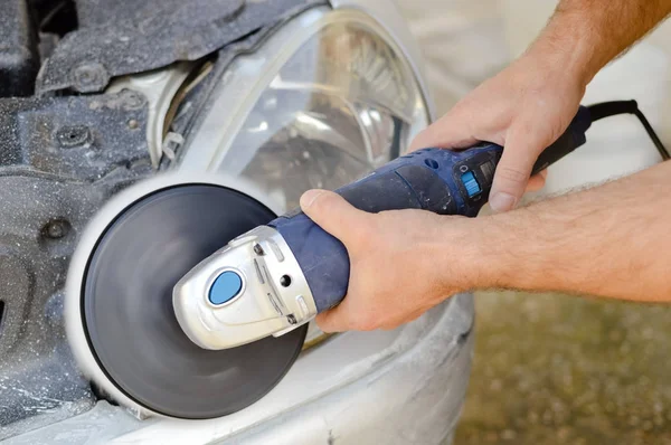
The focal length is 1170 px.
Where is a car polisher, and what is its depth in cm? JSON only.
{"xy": [241, 289], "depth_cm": 83.7}
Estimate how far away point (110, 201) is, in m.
0.911
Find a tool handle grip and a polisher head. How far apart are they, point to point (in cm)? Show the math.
Tool handle grip: pixel (408, 192), depth ≈ 89.4 cm
Polisher head: pixel (144, 310), depth ≈ 87.2 cm
Gap in the image plane ≈ 21.6 cm
Depth gap = 89.4 - 87.2 = 2.2 cm
Total distance = sqrt(gap in the image plane^2 + depth gap^2) = sqrt(21.6^2 + 2.2^2) = 21.7 cm
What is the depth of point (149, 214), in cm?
89.2
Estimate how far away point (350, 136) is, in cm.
103.0
